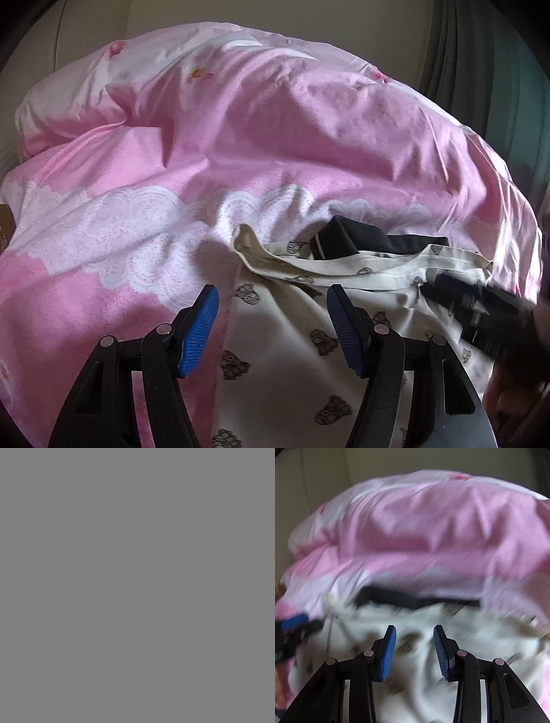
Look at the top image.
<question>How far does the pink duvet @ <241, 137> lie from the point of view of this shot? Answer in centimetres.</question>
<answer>Looks like 26.0 centimetres.</answer>
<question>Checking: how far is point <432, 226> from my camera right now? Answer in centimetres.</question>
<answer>I'd say 21.3 centimetres.</answer>
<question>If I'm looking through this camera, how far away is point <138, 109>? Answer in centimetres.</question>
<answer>About 26.1 centimetres from the camera.</answer>
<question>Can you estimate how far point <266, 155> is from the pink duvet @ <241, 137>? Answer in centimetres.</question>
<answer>About 4.3 centimetres, straight-line.</answer>
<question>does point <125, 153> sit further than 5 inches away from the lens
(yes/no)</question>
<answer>Yes.</answer>
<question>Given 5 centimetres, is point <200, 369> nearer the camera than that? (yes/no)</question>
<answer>No.</answer>
